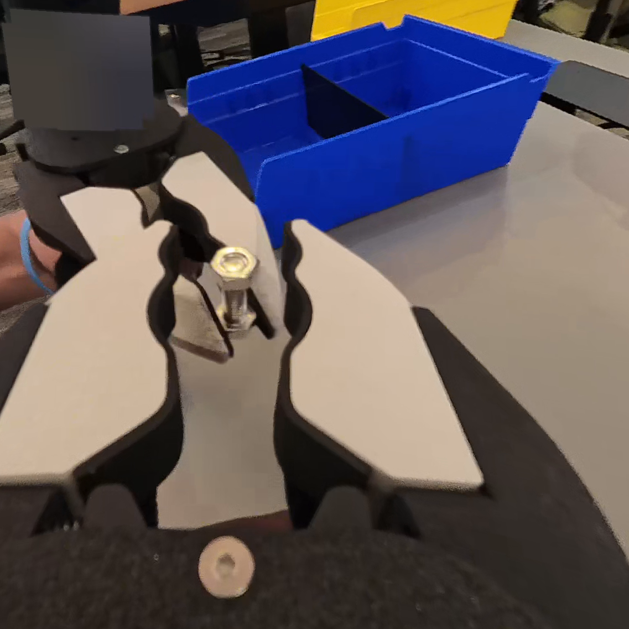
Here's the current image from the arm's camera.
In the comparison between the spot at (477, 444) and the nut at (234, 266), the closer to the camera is the spot at (477, 444).
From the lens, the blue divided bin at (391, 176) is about 406 millimetres away.
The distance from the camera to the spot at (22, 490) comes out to 58 millimetres.
